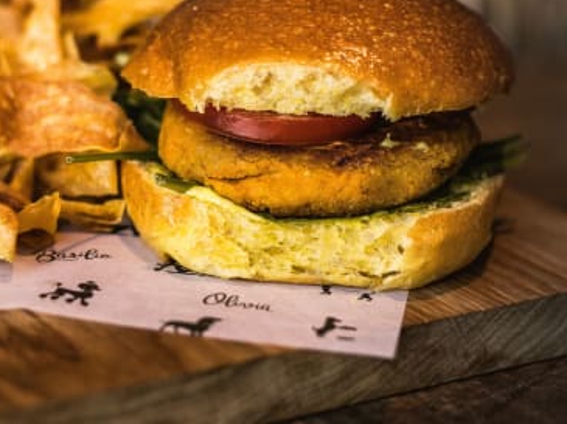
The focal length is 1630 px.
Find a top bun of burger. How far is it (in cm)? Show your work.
Position in the image: (325, 48)
Edges: (135, 55), (502, 48)
Apparent size = √((502 − 135)² + (55 − 48)²) = 367 px
Real size ≈ 10.5 cm
Distance from the camera = focal length × real size / apparent size = 1630 × 10.5 / 367 = 46.6 cm
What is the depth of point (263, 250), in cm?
46.4
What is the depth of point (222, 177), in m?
0.470
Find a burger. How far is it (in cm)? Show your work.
Position in the image: (320, 132)
Edges: (125, 163), (507, 89)
Apparent size = √((507 − 125)² + (163 − 89)²) = 389 px
Real size ≈ 11.1 cm
Distance from the camera = focal length × real size / apparent size = 1630 × 11.1 / 389 = 46.5 cm
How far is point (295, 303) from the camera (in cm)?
45.5
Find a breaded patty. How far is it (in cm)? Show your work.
Position in the image: (323, 166)
Edges: (168, 166), (466, 157)
Apparent size = √((466 − 168)² + (166 − 157)²) = 298 px
Real size ≈ 8.5 cm
Distance from the camera = focal length × real size / apparent size = 1630 × 8.5 / 298 = 46.5 cm
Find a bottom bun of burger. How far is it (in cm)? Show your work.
Position in the image: (311, 239)
Edges: (134, 224), (485, 243)
Apparent size = √((485 − 134)² + (243 − 224)²) = 352 px
Real size ≈ 10.1 cm
Distance from the camera = focal length × real size / apparent size = 1630 × 10.1 / 352 = 46.8 cm
